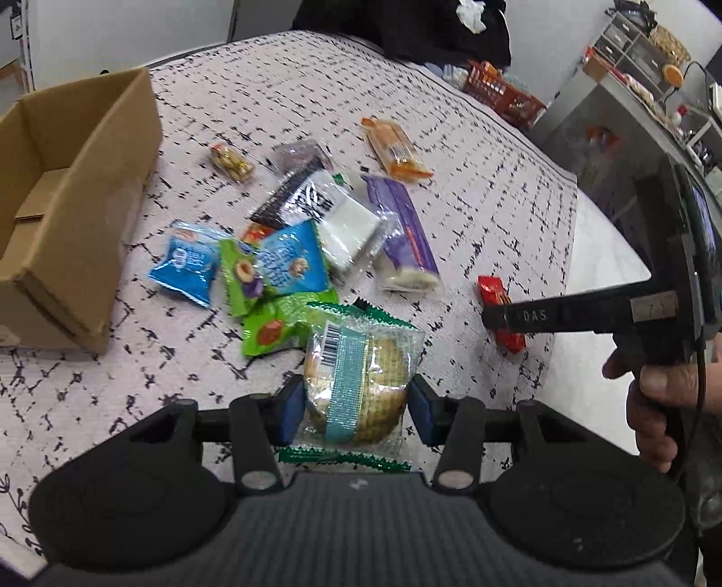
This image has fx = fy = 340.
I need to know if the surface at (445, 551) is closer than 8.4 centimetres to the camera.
Yes
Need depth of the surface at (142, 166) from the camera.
20.2 centimetres
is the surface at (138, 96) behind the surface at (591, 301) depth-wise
Yes
